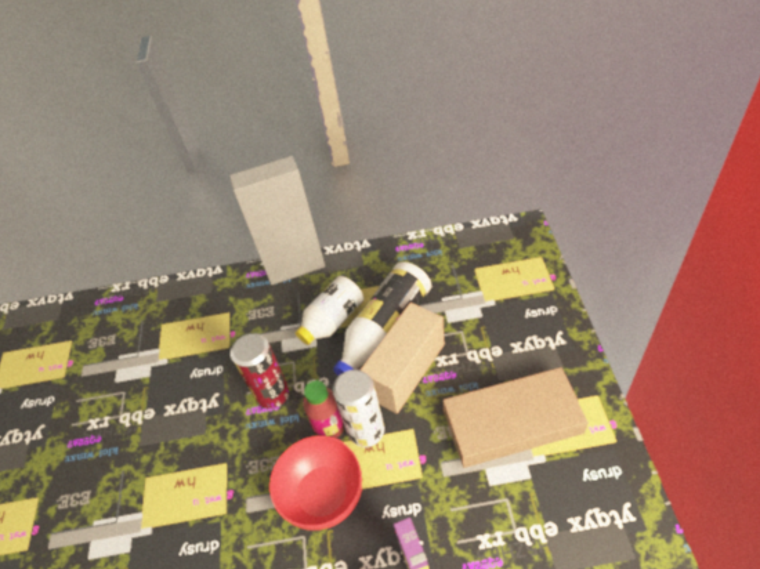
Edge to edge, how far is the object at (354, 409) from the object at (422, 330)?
around 0.7 inches
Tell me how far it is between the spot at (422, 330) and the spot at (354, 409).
around 6.9 inches
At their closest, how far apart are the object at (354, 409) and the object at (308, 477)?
around 0.7 inches
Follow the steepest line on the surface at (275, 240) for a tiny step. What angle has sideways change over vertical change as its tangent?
around 0 degrees
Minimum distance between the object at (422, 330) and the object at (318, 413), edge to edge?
around 1.8 inches
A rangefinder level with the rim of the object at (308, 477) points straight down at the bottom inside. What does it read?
around 1.7 inches
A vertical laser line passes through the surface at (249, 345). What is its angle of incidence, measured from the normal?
around 0 degrees
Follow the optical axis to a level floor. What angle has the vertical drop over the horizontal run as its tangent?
around 51 degrees
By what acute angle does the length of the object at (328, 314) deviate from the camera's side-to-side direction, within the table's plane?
around 52 degrees
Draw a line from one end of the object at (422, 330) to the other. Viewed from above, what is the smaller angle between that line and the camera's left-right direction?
around 57 degrees
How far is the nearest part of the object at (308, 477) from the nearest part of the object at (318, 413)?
around 0.6 inches
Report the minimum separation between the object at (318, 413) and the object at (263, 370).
around 2.3 inches
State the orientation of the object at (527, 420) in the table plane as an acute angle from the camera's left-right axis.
around 14 degrees
